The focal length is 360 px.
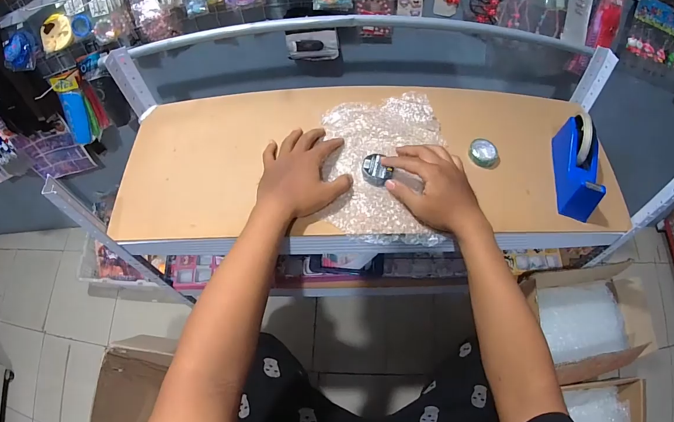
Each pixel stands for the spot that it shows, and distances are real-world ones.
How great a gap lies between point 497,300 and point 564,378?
0.35 metres

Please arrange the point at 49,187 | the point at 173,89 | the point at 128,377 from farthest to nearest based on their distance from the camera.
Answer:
the point at 173,89, the point at 128,377, the point at 49,187

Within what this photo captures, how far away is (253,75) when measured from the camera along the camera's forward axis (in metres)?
0.78

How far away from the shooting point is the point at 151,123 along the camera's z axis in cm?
60.0

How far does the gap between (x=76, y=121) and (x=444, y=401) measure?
1.09 metres

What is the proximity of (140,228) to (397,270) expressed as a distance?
461 millimetres

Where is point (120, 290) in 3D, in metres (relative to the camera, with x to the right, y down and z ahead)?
(-0.829, 0.292, 1.176)

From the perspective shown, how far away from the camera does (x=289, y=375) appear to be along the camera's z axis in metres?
0.62

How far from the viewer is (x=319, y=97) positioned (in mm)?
607

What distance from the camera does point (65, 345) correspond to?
1.09 m

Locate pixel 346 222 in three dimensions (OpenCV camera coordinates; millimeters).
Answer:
(12, 15, 487)

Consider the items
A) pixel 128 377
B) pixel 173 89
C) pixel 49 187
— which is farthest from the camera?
pixel 173 89

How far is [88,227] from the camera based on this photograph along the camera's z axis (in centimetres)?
43.0

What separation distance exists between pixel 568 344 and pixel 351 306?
704 millimetres

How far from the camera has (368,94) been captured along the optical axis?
60.4 centimetres

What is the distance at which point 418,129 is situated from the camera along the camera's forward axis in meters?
0.57

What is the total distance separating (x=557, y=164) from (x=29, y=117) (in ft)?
4.15

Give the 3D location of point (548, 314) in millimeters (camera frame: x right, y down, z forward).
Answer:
(452, 201, 643)

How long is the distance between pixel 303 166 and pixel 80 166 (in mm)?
947

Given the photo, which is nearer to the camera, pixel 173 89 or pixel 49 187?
pixel 49 187

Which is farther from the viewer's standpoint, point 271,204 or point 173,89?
point 173,89

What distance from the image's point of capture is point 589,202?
0.45 metres
